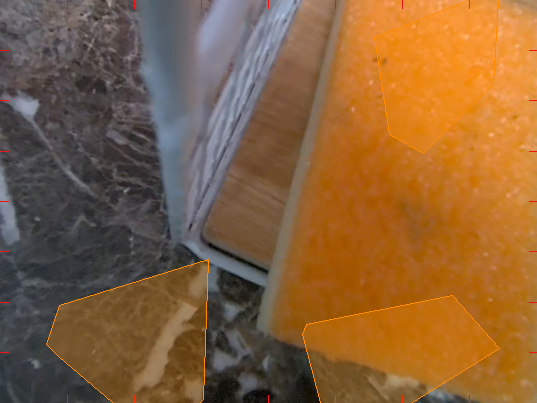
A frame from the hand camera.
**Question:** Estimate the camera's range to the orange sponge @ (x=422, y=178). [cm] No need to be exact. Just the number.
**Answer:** 10

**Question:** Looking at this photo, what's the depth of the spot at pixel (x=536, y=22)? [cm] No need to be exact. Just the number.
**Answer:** 12

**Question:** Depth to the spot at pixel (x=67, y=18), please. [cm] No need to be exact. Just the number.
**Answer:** 13

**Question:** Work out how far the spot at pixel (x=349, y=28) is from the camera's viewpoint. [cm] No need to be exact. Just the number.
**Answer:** 11

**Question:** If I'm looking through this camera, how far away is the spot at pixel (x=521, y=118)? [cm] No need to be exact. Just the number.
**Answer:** 11

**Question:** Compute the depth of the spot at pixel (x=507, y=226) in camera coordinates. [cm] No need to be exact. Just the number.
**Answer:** 10

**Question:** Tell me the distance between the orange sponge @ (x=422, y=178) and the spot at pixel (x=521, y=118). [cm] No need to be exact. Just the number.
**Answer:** 4

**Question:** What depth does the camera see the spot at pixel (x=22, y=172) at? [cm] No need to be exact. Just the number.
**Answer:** 11

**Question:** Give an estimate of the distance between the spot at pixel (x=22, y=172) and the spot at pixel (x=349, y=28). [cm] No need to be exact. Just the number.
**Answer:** 11

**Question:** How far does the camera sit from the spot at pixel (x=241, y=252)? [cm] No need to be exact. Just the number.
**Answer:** 11

